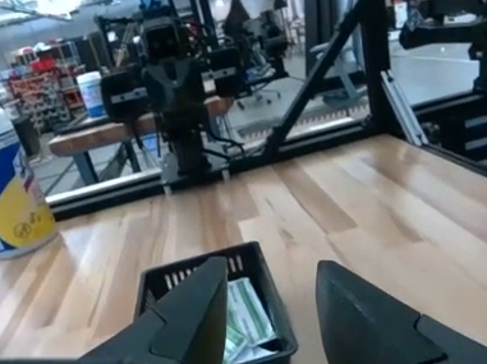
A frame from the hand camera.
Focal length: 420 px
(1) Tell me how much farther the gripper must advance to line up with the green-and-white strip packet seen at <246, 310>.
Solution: 19.9 centimetres
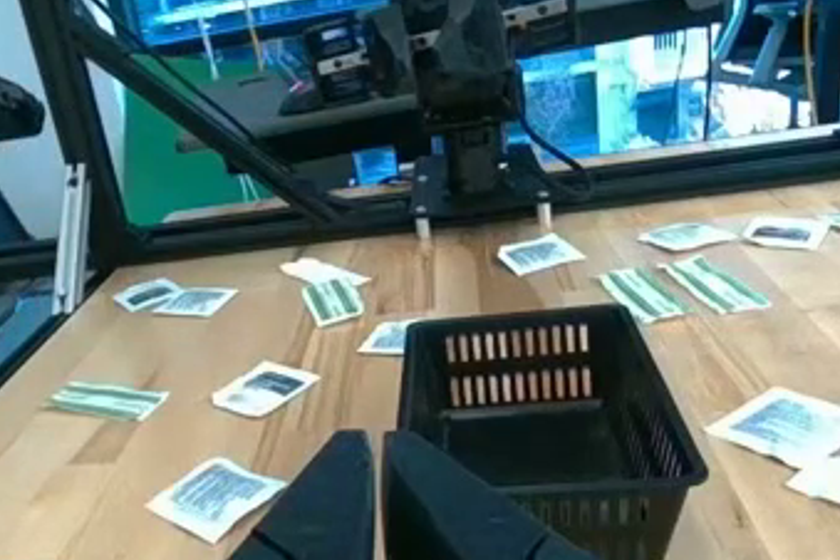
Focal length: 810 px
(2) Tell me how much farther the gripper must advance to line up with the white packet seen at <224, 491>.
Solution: 26.4 centimetres
